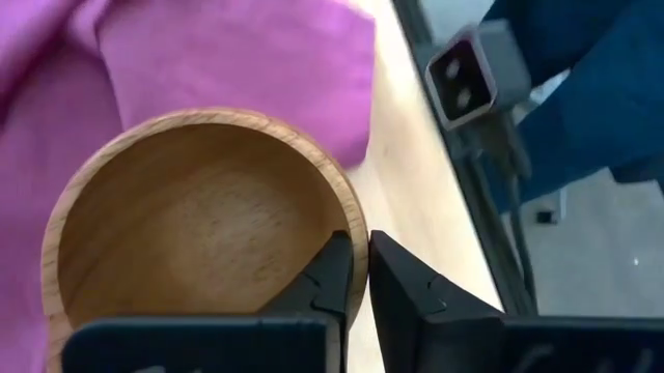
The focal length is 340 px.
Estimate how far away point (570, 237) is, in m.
1.261
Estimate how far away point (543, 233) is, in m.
1.229
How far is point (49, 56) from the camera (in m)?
0.160
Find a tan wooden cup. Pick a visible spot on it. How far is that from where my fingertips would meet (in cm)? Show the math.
Where the fingertips would meet: at (365, 248), depth ≈ 11.0 cm
Tan wooden cup: at (201, 208), depth ≈ 13.0 cm
Ahead = object depth − fingertip depth = 13.0 − 11.0 = 2.0 cm
Right of the fingertips ≈ -6.1 cm
Down from the fingertips ≈ -1.2 cm
Straight-line distance = √(ahead² + right² + down²) = √(2.0² + (-6.1)² + (-1.2)²) = 6.5 cm
